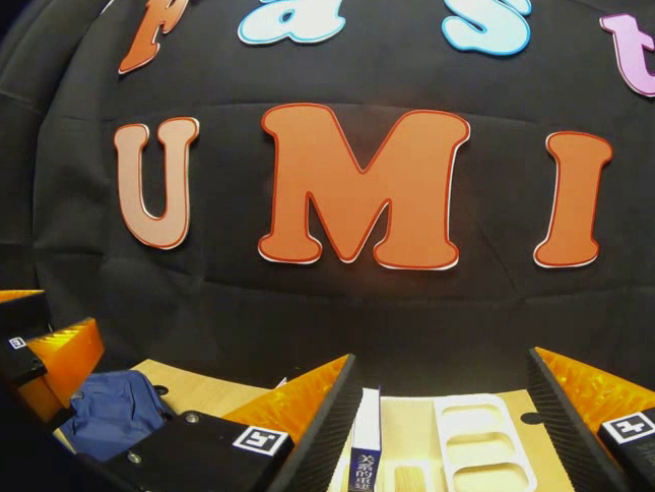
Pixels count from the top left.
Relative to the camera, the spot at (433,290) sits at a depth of 55.2 cm.
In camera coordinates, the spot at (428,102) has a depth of 47.2 cm.
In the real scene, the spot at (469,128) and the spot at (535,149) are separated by 13.1 cm, point to point.
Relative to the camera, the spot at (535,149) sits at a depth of 45.4 cm.
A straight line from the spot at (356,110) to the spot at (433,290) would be 37.7 cm long.
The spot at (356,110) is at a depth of 49.7 cm.
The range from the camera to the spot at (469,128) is 46.3 cm.
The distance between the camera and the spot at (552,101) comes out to 42.7 cm.
